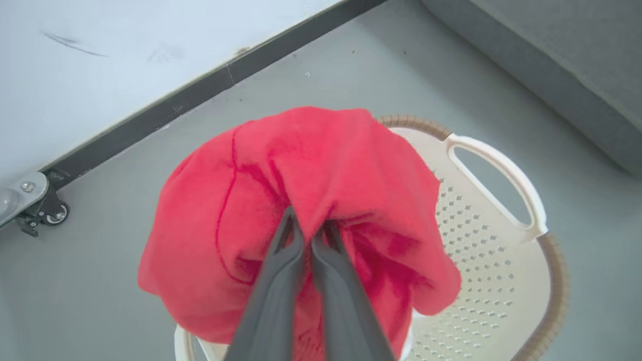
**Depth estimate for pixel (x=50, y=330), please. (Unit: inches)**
About 13.4 in.

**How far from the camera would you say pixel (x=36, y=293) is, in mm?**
About 358 mm.

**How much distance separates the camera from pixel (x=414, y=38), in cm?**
About 53.2 cm.

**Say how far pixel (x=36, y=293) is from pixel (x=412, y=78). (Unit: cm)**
About 68.4 cm.

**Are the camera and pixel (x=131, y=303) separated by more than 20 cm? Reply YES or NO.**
YES.

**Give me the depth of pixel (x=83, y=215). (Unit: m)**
About 0.399 m.

